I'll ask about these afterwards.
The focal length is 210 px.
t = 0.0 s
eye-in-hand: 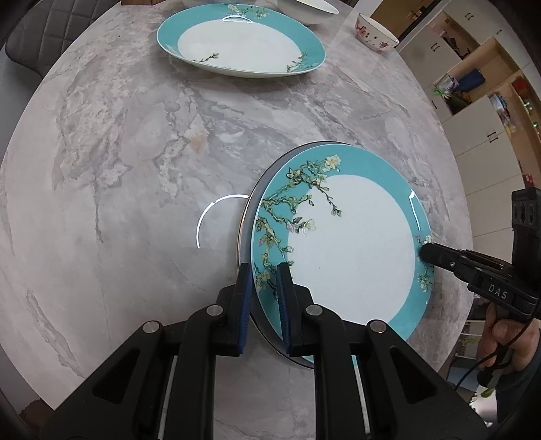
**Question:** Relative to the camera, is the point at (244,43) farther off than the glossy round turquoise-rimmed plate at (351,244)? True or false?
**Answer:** True.

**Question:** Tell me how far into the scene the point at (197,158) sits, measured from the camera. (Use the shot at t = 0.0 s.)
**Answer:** 15.6 centimeters.

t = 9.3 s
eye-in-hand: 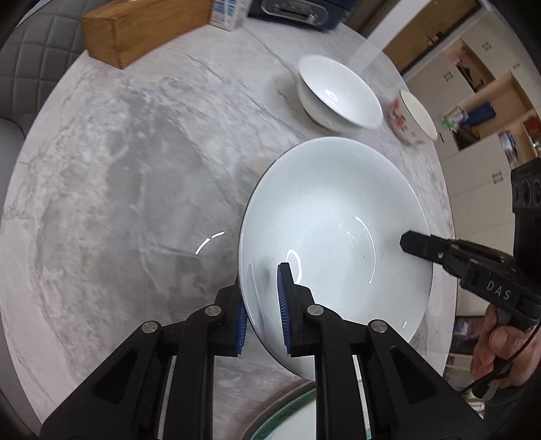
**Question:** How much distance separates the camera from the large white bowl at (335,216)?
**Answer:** 16.2 centimeters.

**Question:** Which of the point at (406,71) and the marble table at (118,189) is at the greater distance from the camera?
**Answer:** The point at (406,71).

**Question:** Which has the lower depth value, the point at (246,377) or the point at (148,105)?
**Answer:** The point at (246,377).

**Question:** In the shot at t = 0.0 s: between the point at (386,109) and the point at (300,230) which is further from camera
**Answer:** The point at (386,109).

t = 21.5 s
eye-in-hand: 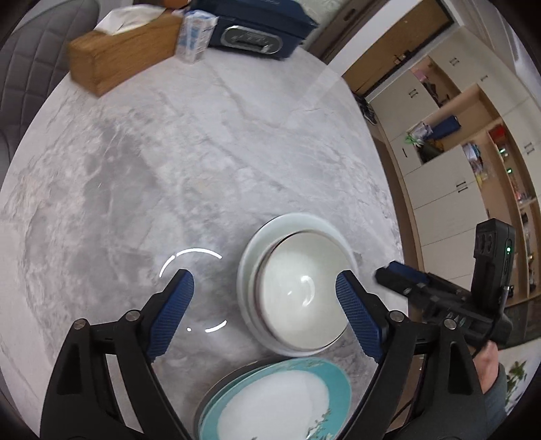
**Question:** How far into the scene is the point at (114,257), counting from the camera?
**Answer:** 18.3 centimeters.

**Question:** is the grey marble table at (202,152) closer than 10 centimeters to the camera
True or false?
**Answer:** False.

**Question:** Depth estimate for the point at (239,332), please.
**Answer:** 21.7 centimeters.

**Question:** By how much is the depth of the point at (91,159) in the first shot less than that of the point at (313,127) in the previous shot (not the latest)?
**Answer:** 11.4 centimeters.

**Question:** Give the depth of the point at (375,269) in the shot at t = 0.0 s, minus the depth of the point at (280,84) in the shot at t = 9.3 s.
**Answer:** -8.8 centimeters.

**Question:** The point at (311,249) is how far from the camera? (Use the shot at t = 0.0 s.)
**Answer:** 14.9 centimeters.

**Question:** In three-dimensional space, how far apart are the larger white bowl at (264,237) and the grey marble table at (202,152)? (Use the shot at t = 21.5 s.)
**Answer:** 15.6 centimeters.

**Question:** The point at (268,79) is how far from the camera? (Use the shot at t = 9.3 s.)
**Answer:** 24.5 centimeters.

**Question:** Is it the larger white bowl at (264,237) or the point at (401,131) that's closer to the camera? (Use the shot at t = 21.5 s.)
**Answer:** The larger white bowl at (264,237).

